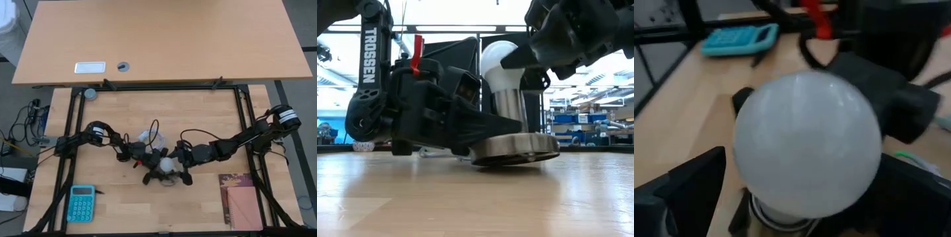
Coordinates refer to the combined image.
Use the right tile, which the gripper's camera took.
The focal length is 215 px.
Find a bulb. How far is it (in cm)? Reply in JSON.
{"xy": [808, 142], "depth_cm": 7.1}
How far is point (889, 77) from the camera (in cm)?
12.6
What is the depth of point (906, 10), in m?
0.132
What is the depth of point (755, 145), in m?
0.075
